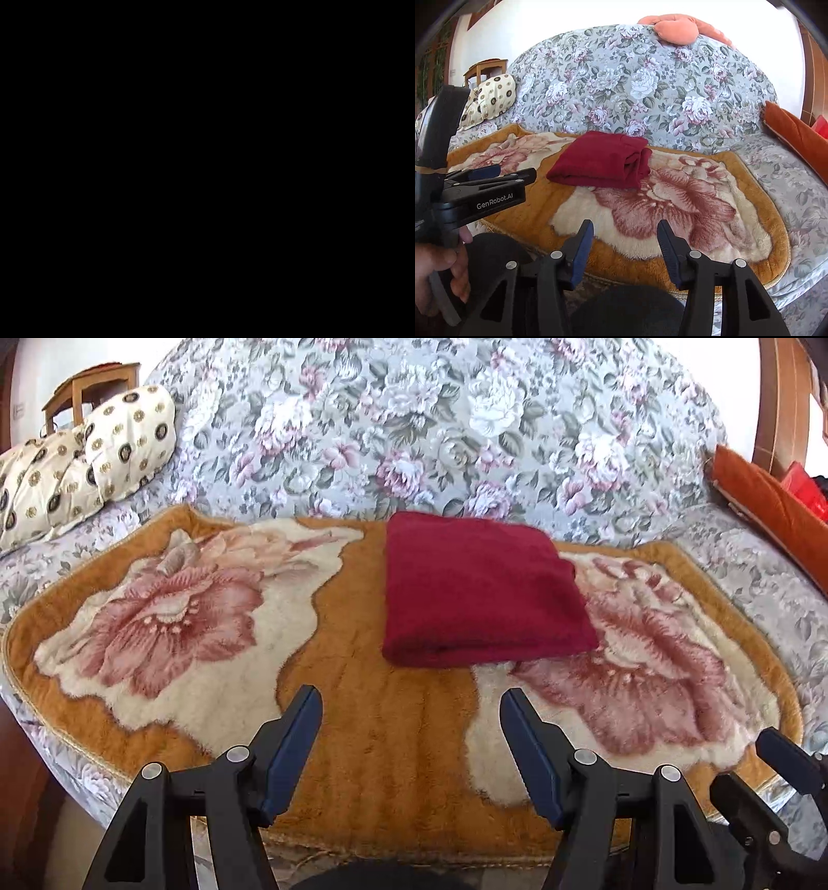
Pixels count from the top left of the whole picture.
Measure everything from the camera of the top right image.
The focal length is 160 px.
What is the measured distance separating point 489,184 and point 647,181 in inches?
11.56

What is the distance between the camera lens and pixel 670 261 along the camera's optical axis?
3.28 inches

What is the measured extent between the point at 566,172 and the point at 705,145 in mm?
491

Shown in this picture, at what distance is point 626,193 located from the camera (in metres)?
0.307

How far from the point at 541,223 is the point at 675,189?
0.267 m

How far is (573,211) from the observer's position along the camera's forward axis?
0.842ft

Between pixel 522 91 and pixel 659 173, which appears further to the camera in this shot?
pixel 522 91

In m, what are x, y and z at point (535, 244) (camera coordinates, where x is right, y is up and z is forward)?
(-0.138, -0.096, 0.212)

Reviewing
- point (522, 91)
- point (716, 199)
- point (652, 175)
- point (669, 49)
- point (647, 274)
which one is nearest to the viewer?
point (647, 274)

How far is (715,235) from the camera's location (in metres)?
0.220

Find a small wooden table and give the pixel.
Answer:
(485, 70)

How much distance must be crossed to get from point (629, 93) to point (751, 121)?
0.510 metres

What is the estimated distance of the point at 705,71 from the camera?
0.456 meters

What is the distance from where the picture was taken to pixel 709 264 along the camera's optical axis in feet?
0.212

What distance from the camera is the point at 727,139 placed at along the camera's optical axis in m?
0.491

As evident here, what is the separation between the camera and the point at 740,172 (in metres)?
0.374

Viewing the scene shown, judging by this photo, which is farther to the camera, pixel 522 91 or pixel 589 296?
pixel 522 91

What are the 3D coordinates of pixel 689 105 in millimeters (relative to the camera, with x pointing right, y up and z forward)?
(251, 291, 511)
